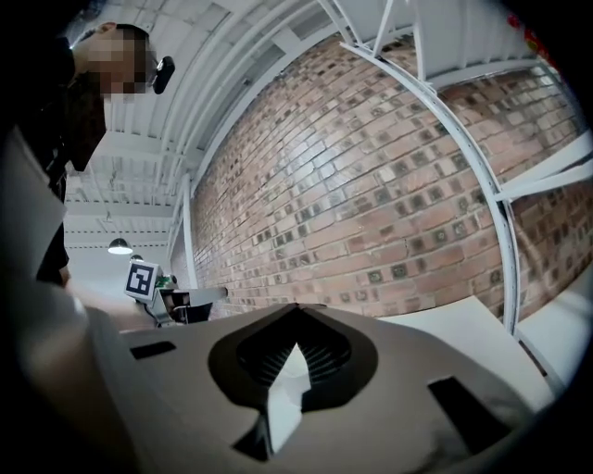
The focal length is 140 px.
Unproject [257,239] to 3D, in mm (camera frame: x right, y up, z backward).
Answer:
(-231, -29, -784)

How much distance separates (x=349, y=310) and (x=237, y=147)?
1.270 metres

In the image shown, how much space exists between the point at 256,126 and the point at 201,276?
70.76 inches

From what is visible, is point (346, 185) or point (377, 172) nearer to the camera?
point (377, 172)

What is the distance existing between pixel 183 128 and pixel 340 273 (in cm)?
202.7

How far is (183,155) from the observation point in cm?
136.9

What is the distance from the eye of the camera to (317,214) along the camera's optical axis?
54.4 centimetres

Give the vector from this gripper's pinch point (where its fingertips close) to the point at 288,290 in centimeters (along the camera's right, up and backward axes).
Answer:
(-3.5, -21.7, -53.8)

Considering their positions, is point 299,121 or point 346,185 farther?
point 299,121

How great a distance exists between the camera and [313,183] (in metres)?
0.549

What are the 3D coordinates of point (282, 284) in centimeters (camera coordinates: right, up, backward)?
(-7.6, -25.1, -66.9)

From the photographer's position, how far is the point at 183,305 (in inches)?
7.93

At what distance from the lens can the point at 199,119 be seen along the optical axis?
1079 mm

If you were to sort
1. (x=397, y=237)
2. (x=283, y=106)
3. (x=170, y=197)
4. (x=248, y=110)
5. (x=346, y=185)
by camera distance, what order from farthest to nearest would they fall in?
(x=170, y=197)
(x=248, y=110)
(x=283, y=106)
(x=346, y=185)
(x=397, y=237)

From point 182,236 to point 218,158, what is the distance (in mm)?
1669

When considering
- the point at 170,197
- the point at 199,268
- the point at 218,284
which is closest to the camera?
the point at 218,284

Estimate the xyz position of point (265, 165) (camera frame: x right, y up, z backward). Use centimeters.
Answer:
(-18.0, 39.0, -73.4)

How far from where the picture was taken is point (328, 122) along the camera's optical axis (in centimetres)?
49.1

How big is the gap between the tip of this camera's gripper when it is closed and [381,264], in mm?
407

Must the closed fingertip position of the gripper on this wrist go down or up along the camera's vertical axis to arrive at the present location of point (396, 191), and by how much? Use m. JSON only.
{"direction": "up", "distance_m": 0.186}

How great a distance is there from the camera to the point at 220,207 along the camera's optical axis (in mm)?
1104

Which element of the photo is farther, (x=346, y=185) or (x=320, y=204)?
(x=320, y=204)

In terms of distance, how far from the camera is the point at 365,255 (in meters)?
0.435

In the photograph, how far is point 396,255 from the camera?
375 mm

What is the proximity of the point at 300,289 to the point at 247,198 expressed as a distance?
623 millimetres

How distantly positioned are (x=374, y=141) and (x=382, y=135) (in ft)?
0.108

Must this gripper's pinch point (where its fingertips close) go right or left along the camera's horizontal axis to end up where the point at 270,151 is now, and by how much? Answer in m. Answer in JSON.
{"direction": "left", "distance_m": 0.146}
